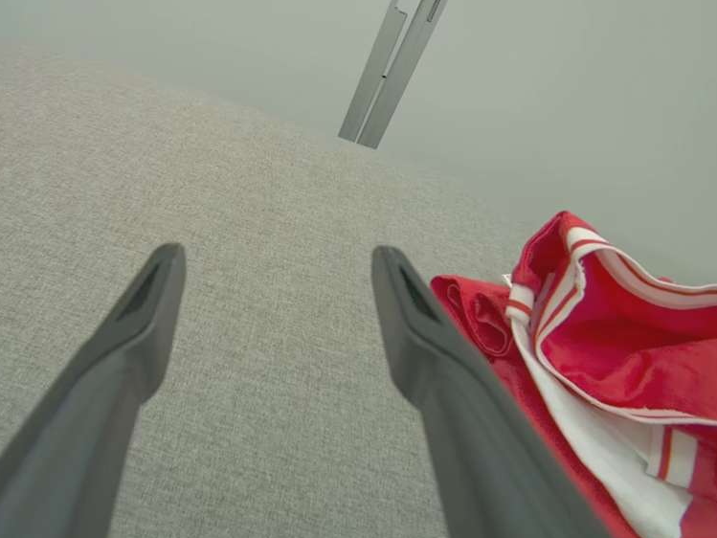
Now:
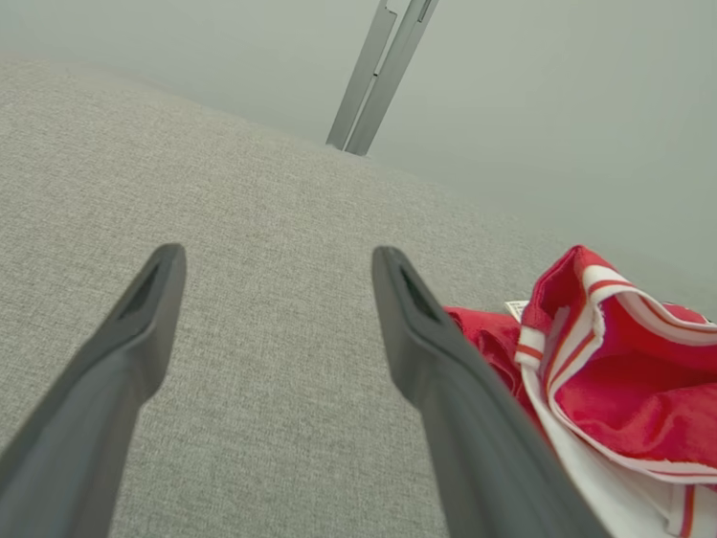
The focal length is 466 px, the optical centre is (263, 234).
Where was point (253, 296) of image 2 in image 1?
[268, 260]
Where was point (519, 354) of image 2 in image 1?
[509, 309]
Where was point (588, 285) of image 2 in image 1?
[571, 244]
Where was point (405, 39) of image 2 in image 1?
[414, 39]
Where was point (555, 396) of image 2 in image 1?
[542, 348]
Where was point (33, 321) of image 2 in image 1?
[75, 273]
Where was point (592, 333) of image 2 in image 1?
[574, 288]
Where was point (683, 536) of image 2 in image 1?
[661, 477]
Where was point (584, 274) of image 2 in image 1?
[568, 235]
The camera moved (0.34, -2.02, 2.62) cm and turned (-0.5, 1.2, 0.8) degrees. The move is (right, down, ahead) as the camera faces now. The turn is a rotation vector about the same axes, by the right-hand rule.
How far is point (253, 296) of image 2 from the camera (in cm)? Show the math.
In image 1: (268, 260)
Lens distortion: small
Corrected for the turn = (268, 260) rotated by (0.5, -1.2, -0.8) degrees = (259, 256)
Parallax in y = 256 − 296 = -40 px
Pixels from centre = 256 − 234 = 22 px
Depth = (focal length × move down − pixels from centre × move ahead) / parallax = (466 × (-2.02) − 22 × 2.62) / (-40) = (-941.32 − 57.64) / (-40) = -998.96 / (-40) = 25.0 cm
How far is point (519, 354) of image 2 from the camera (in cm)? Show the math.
In image 1: (509, 309)
Lens distortion: small
Corrected for the turn = (509, 309) rotated by (0.5, -1.2, -0.8) degrees = (497, 301)
Parallax in y = 301 − 354 = -53 px
Pixels from centre = 301 − 234 = 67 px
Depth = (focal length × move down − pixels from centre × move ahead) / parallax = (466 × (-2.02) − 67 × 2.62) / (-53) = (-941.32 − 175.54) / (-53) = -1116.86 / (-53) = 21.1 cm
